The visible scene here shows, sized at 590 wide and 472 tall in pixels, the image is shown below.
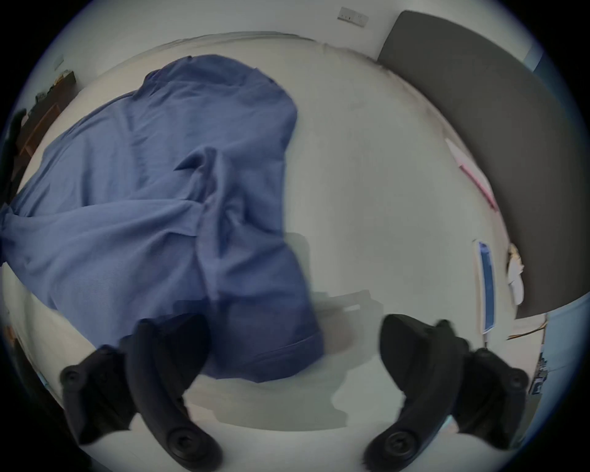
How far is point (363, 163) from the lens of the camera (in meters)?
0.169

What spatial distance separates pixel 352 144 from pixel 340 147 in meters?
0.020

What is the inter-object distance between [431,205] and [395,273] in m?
0.117

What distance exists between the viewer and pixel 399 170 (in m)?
0.182

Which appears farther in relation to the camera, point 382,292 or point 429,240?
point 429,240

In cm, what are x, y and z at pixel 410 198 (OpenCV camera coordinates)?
(13.3, -4.3, 17.0)

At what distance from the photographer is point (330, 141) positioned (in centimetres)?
16.9

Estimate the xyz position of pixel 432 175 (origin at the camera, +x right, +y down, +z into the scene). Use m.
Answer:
(0.210, -0.093, 0.203)

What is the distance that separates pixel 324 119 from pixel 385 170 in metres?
0.096

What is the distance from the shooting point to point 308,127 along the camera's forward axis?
17.1 cm

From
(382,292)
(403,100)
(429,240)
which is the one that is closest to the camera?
(382,292)

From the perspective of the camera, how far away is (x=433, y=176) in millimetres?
203

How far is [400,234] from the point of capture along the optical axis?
0.499 feet

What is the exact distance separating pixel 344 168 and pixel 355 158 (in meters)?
0.024

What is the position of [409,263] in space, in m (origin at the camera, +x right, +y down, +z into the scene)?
(0.112, 0.027, 0.147)

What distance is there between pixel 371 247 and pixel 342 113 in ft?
0.615

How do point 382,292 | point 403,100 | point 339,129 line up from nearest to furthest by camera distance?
point 382,292, point 339,129, point 403,100

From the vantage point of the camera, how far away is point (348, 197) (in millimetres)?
152

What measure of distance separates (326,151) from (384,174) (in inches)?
2.79

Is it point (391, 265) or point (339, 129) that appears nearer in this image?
point (391, 265)

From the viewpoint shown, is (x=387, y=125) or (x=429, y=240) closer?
(x=429, y=240)

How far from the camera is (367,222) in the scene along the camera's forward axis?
149mm

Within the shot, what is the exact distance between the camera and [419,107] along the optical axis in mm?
341
